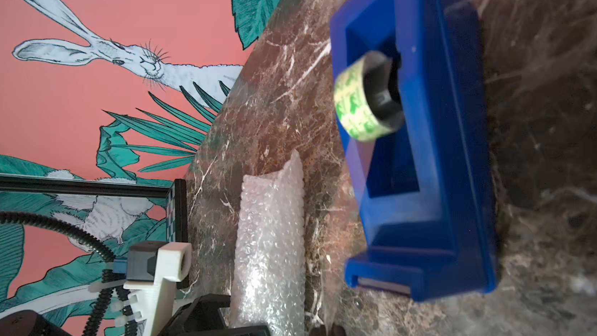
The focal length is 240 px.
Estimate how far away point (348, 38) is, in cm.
13.2
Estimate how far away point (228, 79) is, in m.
0.483
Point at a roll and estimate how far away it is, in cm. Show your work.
Location: (357, 100)
Endpoints: (334, 103), (391, 92)
Size in the image = sqrt((391 - 334)**2 + (103 - 92)**2) = 58 px
Physical size ~ 2.6 cm
Distance = focal length * physical size / size in the image = 240 * 2.6 / 58 = 10.8 cm
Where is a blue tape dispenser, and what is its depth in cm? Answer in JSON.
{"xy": [440, 167], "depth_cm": 10.3}
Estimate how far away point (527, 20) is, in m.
0.125
